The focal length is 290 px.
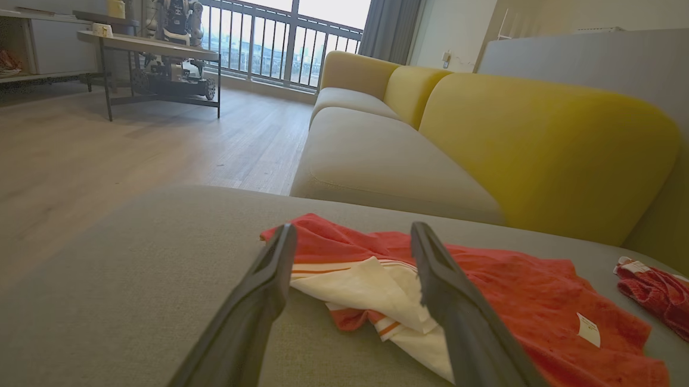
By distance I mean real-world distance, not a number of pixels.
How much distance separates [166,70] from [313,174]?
2.243 m

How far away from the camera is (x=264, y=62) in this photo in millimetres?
3254

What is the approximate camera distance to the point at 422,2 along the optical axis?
2.837m

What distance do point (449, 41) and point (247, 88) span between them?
2.198m

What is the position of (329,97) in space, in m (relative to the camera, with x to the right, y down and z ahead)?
(-0.102, -0.627, 1.886)

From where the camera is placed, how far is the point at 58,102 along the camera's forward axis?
170.4 centimetres

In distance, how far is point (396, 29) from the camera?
3011 mm

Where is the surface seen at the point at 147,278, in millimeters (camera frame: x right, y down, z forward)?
(-187, 81, 276)

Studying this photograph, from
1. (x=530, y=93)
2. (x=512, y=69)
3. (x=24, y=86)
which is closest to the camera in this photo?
(x=530, y=93)

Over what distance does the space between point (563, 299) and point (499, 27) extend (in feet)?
5.675

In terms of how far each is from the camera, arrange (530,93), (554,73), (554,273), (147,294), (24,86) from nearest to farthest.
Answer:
(147,294)
(554,273)
(530,93)
(554,73)
(24,86)

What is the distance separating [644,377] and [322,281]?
0.319 meters

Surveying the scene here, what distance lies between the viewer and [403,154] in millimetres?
940

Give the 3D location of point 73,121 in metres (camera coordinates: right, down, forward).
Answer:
(-1.448, -0.386, 1.508)

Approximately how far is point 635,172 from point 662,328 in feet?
1.468

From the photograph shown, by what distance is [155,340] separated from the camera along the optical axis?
0.732 ft

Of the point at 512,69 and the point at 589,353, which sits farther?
the point at 512,69

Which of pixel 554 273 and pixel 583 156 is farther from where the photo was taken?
pixel 583 156

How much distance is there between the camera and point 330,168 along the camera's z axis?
2.379 feet

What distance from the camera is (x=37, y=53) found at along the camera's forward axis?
1.537 m

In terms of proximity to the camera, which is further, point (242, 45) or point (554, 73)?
point (242, 45)

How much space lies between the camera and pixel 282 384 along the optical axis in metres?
0.212

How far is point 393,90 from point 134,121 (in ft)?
5.654
